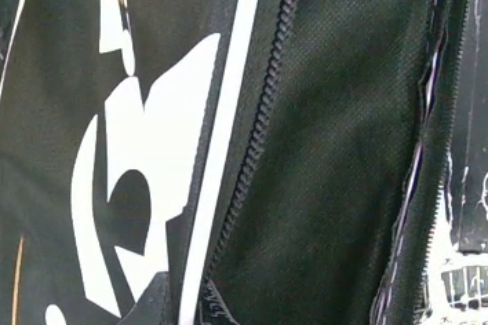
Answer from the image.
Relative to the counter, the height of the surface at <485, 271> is 0.0 centimetres.
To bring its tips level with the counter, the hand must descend 16.6 centimetres.
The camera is 31.1 centimetres above the counter.
